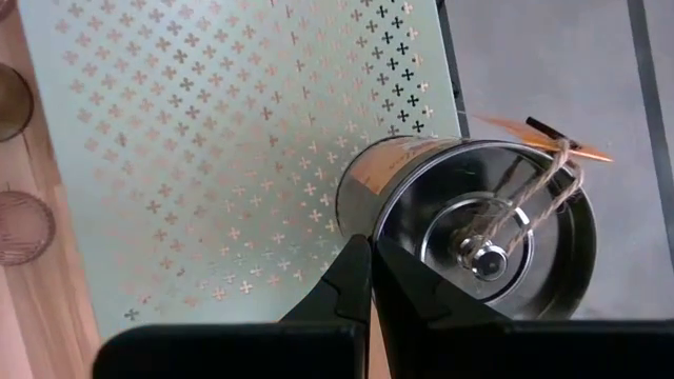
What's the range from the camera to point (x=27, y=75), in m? Point (x=27, y=75) sits 0.310 m from the camera.
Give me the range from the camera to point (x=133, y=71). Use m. The estimated depth of point (x=133, y=71) from the camera is 0.183 m.
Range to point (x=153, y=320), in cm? Measured from the camera, point (x=153, y=320) is 18.5 cm away.
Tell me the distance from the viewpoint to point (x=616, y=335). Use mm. Looking through the camera, point (x=616, y=335) is about 35 mm away.
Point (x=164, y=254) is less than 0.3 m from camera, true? Yes
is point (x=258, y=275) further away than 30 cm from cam No
